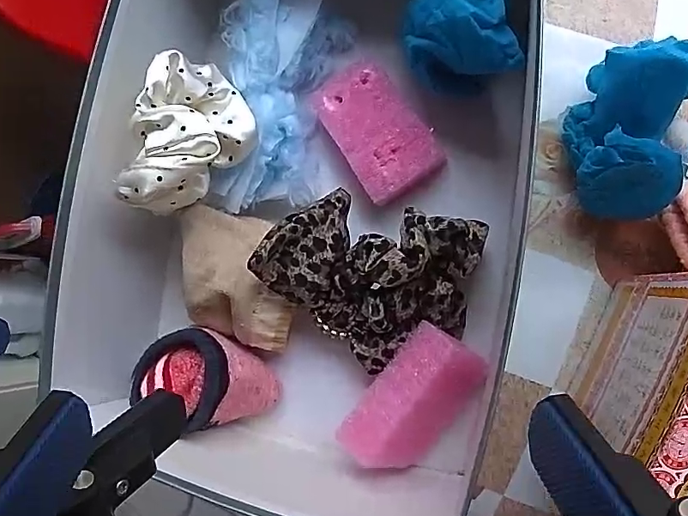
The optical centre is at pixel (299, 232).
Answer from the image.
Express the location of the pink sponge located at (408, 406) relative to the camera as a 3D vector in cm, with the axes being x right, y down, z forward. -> [4.5, 7.1, 22.1]
